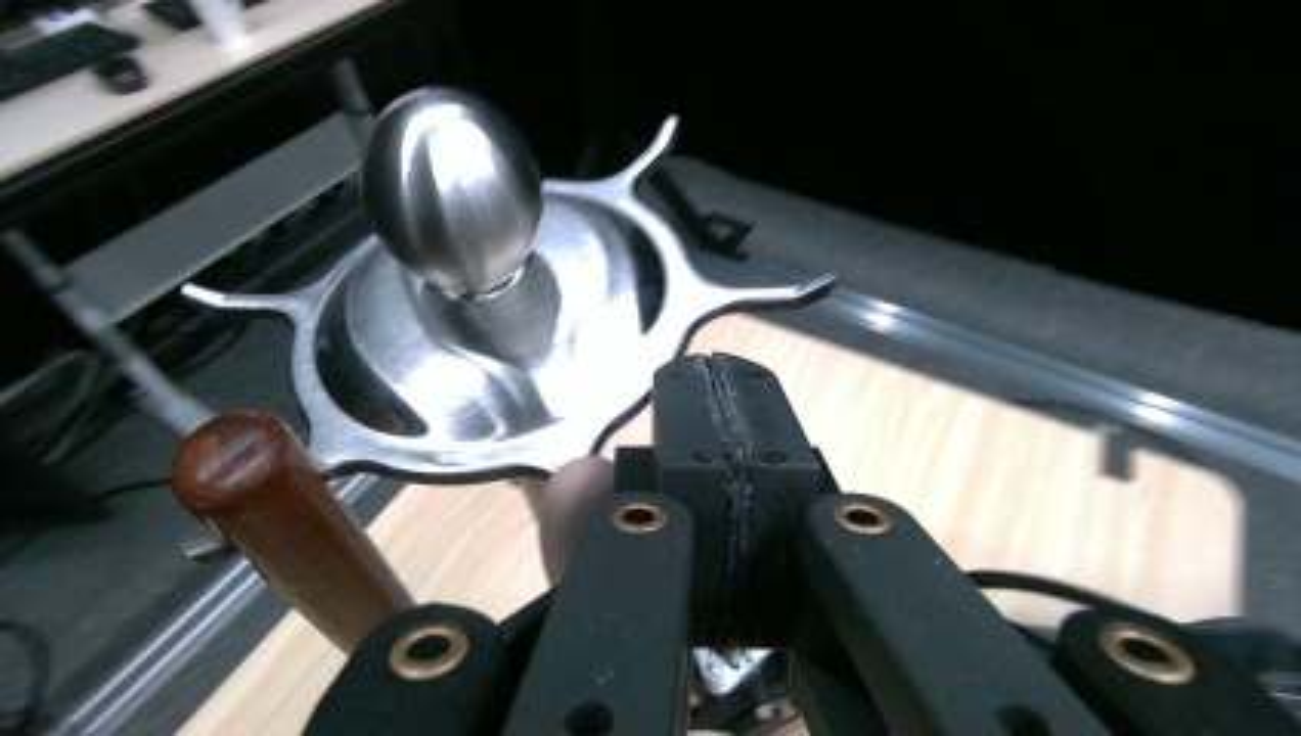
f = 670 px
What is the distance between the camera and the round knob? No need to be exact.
~4 inches
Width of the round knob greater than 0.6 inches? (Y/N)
Y
